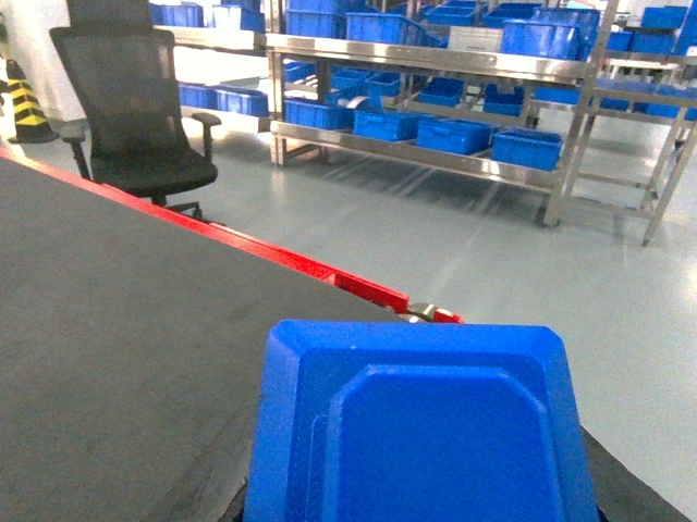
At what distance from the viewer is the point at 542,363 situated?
0.219ft

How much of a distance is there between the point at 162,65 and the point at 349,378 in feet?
8.010

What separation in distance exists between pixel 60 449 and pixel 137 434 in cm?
5.0

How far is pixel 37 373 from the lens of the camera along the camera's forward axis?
1.237 ft

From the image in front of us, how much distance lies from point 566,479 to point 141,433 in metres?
0.344

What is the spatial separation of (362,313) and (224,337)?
145mm

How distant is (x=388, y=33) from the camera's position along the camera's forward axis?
99.49 inches

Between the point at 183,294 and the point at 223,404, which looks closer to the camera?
the point at 223,404

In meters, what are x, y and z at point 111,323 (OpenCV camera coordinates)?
(-0.248, 0.052, 0.442)

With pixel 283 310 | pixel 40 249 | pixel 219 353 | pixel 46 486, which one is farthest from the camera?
pixel 40 249

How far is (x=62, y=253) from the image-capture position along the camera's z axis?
0.563 meters

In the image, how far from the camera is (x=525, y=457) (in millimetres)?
61

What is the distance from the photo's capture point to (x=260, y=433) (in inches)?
2.52

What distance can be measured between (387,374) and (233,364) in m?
0.366

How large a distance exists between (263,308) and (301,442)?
428 mm

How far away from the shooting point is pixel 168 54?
2087 mm

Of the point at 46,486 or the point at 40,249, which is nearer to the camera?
the point at 46,486

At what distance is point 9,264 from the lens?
53.2 centimetres

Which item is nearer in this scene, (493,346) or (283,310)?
(493,346)

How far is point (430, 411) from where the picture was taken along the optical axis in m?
0.062

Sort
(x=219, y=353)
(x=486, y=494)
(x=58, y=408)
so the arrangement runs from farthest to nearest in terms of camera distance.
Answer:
(x=219, y=353) → (x=58, y=408) → (x=486, y=494)

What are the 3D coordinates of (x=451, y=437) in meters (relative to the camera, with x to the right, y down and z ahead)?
(0.013, 0.024, 0.062)

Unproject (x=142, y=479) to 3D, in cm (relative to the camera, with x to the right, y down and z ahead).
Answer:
(-14.8, 14.2, 30.0)
